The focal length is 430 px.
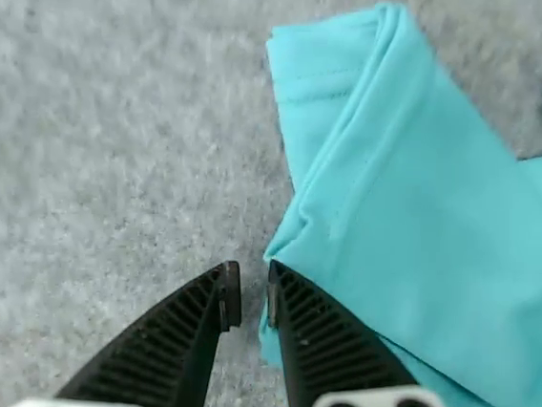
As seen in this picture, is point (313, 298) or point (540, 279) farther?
point (540, 279)

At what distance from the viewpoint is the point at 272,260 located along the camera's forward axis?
12.8cm

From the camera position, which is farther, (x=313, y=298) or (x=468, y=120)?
(x=468, y=120)

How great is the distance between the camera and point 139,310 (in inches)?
5.53

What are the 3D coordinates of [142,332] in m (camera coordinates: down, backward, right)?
(0.029, -0.096, -0.029)

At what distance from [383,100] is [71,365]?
130mm

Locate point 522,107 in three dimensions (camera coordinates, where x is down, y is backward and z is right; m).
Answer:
(-0.033, -0.154, 0.087)

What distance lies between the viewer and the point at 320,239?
0.458 ft

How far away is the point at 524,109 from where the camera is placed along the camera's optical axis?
15.4cm

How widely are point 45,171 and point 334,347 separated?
10.4cm

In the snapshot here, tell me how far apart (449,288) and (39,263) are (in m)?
0.132

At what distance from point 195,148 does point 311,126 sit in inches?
1.50

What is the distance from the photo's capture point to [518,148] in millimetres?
152

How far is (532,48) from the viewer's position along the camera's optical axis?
6.14 inches

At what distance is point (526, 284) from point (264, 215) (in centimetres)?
8.9

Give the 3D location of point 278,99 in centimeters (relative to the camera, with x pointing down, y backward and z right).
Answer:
(-3.3, -14.0, 0.2)

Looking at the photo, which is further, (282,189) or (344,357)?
(282,189)

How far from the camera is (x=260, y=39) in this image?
5.60 inches

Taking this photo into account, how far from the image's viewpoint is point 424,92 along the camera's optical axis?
0.458ft

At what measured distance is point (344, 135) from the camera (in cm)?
13.5

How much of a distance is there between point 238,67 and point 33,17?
6.6 cm
